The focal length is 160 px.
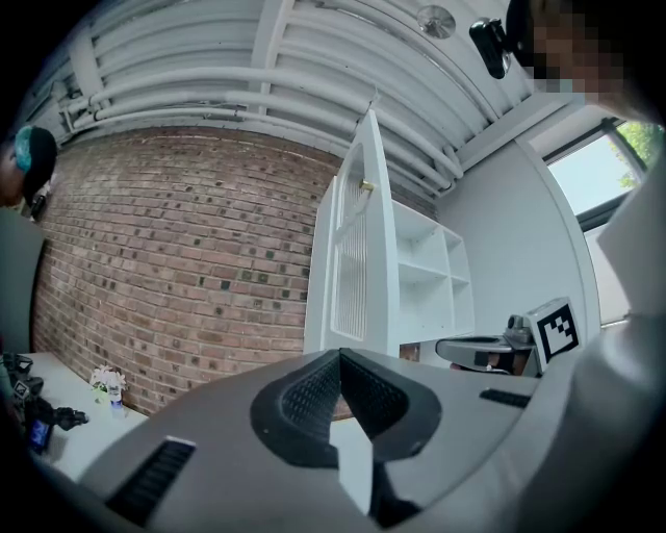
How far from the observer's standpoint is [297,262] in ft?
2.483

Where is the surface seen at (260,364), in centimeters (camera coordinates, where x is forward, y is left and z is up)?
(57.8, 32.3, -42.4)

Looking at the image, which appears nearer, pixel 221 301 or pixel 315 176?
pixel 221 301

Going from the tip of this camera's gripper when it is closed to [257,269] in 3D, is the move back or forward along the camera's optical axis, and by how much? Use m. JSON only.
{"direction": "forward", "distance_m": 0.567}

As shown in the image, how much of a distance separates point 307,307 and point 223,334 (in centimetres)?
38.5

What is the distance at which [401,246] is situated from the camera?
3.171 ft

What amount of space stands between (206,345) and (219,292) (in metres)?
0.235

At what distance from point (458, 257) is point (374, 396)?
1212mm

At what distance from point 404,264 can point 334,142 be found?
101.4 centimetres

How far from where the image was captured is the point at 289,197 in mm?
834

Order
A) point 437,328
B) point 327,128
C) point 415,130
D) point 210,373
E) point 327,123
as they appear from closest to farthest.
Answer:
point 210,373 < point 437,328 < point 327,123 < point 327,128 < point 415,130

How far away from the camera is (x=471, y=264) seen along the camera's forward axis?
109.1 cm

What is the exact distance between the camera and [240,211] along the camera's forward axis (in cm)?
70.5

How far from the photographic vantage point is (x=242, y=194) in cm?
73.2

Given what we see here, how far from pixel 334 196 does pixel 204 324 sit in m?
0.746

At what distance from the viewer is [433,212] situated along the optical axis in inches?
56.87

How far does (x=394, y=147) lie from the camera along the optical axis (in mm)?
940

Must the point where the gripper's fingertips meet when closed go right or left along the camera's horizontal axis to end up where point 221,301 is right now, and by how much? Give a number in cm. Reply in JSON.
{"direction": "left", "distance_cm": 49.9}

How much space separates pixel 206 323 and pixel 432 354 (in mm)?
1149

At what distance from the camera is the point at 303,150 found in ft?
3.215

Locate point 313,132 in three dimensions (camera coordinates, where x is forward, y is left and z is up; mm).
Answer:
(884, 149, 928)

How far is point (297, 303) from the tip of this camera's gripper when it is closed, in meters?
0.638

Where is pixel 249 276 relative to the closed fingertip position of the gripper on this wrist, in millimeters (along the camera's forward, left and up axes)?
(544, 395, 11)

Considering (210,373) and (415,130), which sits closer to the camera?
(210,373)

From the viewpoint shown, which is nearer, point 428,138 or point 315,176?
point 315,176

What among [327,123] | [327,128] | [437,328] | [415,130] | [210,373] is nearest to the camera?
[210,373]

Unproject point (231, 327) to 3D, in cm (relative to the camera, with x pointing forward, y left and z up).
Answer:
(57.3, 44.1, -25.7)
